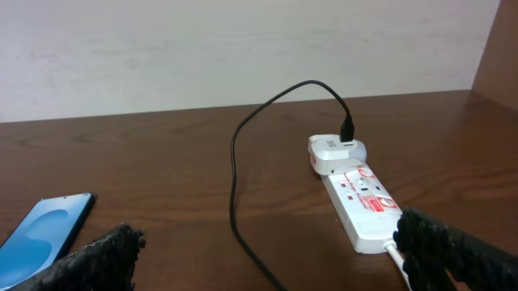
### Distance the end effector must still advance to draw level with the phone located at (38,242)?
5.7 inches

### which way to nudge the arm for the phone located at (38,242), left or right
left

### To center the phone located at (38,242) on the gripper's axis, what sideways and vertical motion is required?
left: 9.6 inches / down: 5.9 inches

